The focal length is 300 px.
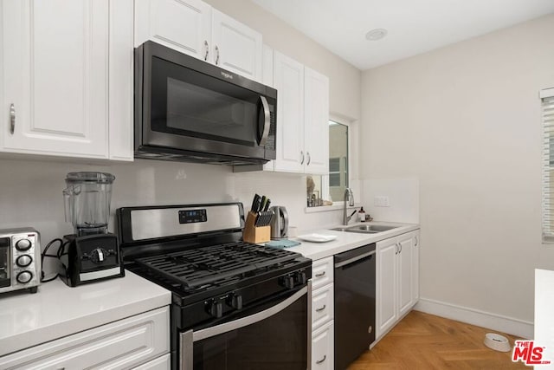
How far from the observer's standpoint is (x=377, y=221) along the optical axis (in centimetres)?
337

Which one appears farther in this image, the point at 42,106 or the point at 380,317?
the point at 380,317

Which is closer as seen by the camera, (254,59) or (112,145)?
(112,145)

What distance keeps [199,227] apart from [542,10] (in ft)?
10.1

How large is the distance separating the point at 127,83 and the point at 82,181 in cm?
45

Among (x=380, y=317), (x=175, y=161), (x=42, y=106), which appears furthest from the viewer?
(x=380, y=317)

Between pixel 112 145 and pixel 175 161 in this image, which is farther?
pixel 175 161

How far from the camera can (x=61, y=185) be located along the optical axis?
1330mm

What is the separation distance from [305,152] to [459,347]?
6.43 feet

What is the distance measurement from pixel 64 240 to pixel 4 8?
32.9 inches

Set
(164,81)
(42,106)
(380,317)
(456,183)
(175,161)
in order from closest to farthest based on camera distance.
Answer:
1. (42,106)
2. (164,81)
3. (175,161)
4. (380,317)
5. (456,183)

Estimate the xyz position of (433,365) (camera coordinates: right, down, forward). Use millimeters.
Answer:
(1112, 1281, 2137)

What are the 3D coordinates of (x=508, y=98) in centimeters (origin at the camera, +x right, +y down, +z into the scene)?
(200, -75, 260)

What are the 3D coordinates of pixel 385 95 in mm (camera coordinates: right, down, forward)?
(1215, -997, 3359)

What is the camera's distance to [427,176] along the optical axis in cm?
305

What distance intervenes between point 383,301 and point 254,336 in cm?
145

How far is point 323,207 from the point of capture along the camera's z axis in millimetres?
2918

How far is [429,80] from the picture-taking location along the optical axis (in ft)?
9.96

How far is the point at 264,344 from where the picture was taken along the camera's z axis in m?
1.32

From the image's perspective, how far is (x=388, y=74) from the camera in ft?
10.9

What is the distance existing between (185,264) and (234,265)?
0.71 feet

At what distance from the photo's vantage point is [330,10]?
2.37 m

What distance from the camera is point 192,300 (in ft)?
3.36
